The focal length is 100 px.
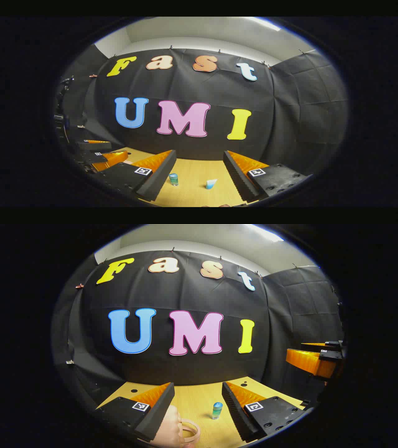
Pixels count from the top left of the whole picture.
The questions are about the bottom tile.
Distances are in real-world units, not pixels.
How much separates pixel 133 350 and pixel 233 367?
0.744 metres

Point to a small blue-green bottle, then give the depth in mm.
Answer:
[217, 411], 298 mm

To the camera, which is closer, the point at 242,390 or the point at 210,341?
the point at 242,390

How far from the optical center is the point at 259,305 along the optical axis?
823 mm

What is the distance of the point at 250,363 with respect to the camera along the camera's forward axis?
2.568ft

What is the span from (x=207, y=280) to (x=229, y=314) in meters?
0.367

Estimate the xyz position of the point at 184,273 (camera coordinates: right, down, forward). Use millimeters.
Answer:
(-125, -566, 612)

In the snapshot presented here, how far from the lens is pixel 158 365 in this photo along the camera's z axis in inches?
23.62

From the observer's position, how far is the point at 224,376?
725 millimetres

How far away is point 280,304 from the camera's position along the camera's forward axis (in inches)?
28.90

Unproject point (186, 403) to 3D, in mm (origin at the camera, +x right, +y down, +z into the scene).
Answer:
(-83, 425, 455)

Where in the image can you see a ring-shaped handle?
(184, 429)

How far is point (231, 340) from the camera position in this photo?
722 millimetres

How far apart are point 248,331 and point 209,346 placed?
37.5 centimetres

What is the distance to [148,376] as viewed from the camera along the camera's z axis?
58.8cm

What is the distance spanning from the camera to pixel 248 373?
79.0cm

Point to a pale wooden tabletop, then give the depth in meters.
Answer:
(199, 401), 0.484 meters

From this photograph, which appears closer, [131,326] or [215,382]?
[131,326]

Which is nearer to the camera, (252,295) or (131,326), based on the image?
(131,326)

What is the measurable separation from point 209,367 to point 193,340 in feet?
0.845
